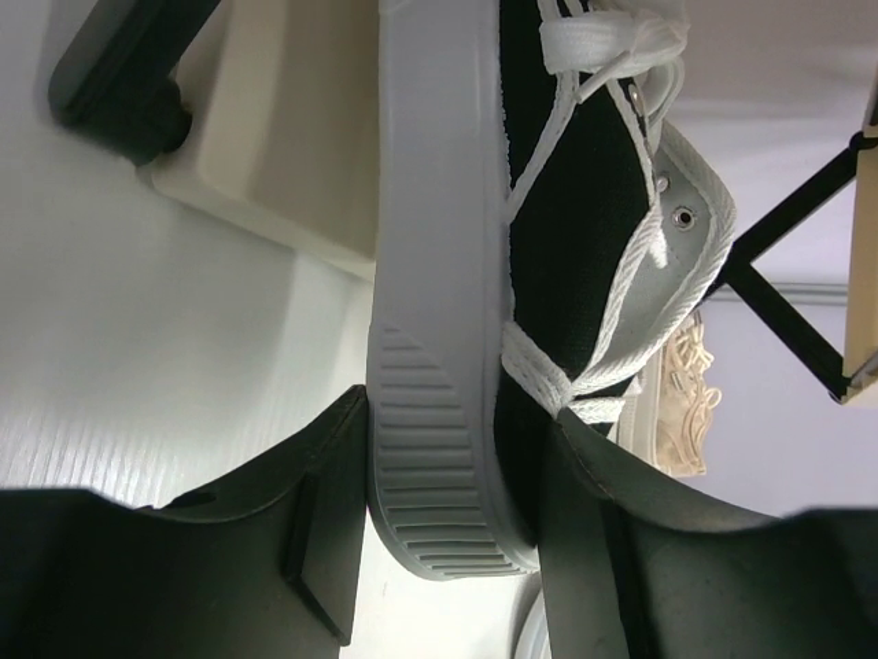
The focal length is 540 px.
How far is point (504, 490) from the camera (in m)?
0.117
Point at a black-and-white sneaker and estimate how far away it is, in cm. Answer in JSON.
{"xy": [556, 227], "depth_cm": 12.0}
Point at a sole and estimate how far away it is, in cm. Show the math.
Location: (443, 514)
Endpoints: (375, 292), (508, 283)
Apparent span = √((508 - 375)² + (292 - 283)²) = 133 px
True span ≈ 3.1 cm
Depth = focal length · true span / apparent span = 540 · 3.1 / 133 = 12.6 cm
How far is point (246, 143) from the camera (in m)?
0.159
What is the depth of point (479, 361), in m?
0.117
